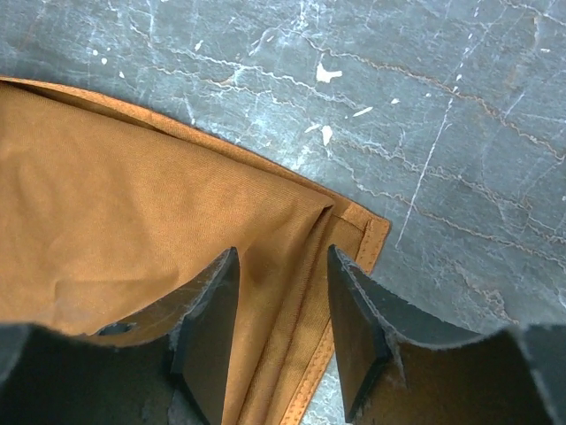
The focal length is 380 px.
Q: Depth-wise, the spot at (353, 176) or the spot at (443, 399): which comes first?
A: The spot at (443, 399), by the look of it.
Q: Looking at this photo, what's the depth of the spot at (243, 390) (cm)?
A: That's 17.5 cm.
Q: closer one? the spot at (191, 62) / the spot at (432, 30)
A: Pretty sure it's the spot at (432, 30).
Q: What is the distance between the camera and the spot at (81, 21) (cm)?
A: About 20.0 cm from the camera.
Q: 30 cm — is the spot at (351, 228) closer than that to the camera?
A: yes
